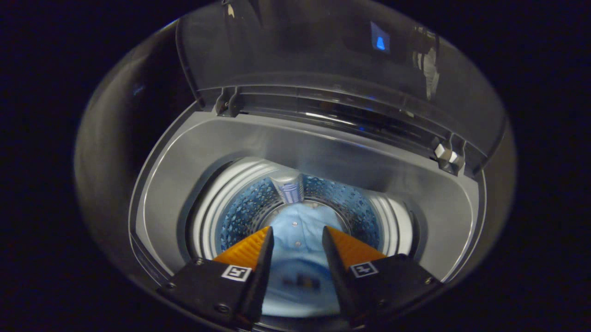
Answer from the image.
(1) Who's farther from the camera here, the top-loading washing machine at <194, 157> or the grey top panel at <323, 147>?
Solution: the top-loading washing machine
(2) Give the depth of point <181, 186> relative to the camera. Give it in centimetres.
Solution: 13 centimetres
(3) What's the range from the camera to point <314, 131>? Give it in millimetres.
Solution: 104 millimetres
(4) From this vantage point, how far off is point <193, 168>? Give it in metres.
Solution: 0.14 metres
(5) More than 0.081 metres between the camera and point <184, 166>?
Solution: yes
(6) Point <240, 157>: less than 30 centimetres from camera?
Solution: yes
